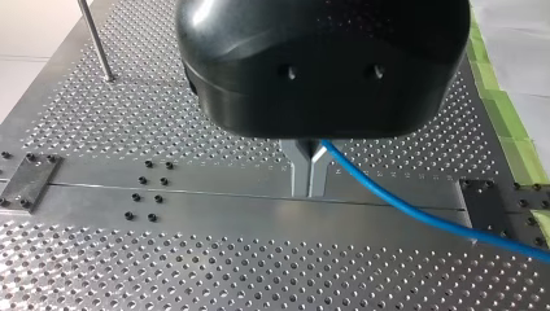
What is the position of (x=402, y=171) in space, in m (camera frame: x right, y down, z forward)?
(0.182, 0.006, 0.581)

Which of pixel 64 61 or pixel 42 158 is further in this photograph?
pixel 64 61

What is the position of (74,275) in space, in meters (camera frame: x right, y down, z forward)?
(-0.241, 0.126, 0.465)

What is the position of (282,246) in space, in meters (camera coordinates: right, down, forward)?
(0.003, 0.100, 0.495)

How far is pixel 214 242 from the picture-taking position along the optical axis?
497 mm

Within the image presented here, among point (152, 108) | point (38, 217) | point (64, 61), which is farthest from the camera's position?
point (64, 61)

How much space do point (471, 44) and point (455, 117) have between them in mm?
240

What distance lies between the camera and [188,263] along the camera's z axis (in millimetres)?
477

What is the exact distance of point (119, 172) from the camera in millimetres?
566

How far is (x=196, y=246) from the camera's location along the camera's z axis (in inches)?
19.43

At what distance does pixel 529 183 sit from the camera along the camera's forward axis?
570 mm

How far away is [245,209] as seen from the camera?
0.53 meters

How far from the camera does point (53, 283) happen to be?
1.510 feet

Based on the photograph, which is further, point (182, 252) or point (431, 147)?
point (431, 147)

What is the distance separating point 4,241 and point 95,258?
12.1 cm

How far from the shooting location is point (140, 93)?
2.236 feet

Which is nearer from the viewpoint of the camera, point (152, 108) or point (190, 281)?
point (190, 281)

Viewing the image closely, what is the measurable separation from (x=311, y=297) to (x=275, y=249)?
2.93 inches

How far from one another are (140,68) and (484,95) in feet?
2.04

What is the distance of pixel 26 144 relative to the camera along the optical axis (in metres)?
0.60

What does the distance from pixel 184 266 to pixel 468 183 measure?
0.40 m

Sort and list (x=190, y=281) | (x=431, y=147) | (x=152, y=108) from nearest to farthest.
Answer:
(x=190, y=281) → (x=431, y=147) → (x=152, y=108)

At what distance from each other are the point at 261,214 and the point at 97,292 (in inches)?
8.38
